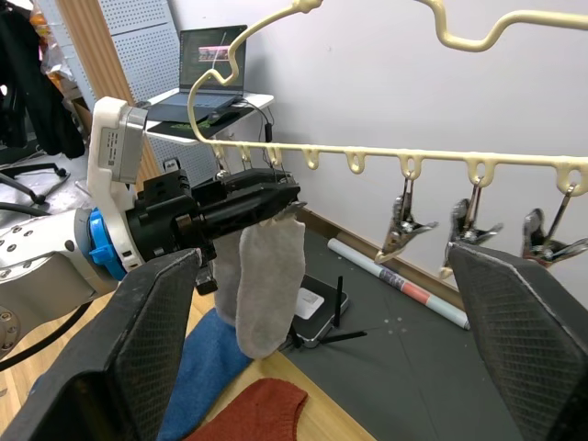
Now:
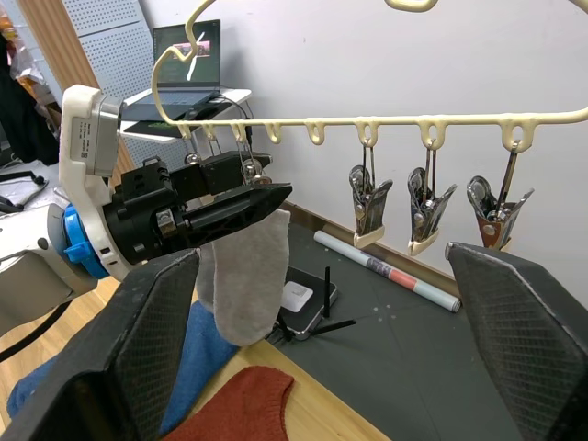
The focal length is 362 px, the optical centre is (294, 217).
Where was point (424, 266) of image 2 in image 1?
[437, 281]
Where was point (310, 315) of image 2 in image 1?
[321, 323]
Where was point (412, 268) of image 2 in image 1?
[425, 282]
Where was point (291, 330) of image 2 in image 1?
[301, 337]
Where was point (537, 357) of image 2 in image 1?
on the gripper
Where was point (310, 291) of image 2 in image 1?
[322, 299]
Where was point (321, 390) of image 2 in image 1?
[333, 408]
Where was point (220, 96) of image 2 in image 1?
[243, 101]
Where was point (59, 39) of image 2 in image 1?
[96, 45]
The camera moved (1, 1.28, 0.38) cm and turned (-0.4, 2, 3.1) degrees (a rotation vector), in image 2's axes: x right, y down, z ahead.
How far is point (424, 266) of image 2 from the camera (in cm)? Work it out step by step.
In image 1: (437, 281)
Lens distortion: small
With the camera's turn undone = (437, 281) rotated by (0.4, -2, -3.1) degrees = (426, 270)
Shift in y = 270 − 266 = 4 px, too small to triangulate
Depth by eye ≈ 115.2 cm
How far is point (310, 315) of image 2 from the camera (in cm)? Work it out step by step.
In image 1: (321, 323)
Lens distortion: small
With the camera's turn undone = (321, 323) rotated by (0.4, -2, -3.1) degrees = (314, 319)
Shift in x = 314 − 310 = 4 px, too small to triangulate
Depth by eye ≈ 103.0 cm
